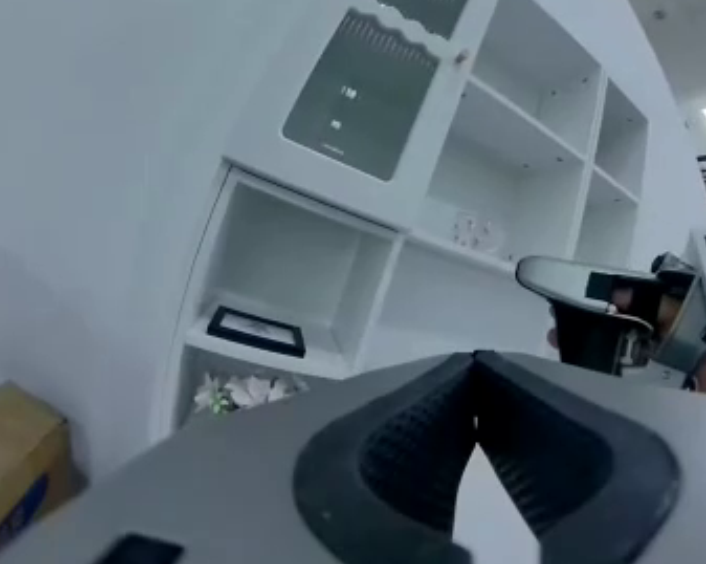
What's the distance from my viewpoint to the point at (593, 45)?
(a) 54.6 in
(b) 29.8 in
b

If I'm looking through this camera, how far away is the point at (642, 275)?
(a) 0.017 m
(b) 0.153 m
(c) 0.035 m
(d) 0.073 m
b

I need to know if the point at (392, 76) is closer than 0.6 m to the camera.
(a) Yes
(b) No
a

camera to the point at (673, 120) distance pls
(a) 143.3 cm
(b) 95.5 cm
b

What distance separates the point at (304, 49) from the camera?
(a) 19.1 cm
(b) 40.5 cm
b

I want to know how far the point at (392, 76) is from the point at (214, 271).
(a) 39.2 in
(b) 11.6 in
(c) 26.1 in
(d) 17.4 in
d

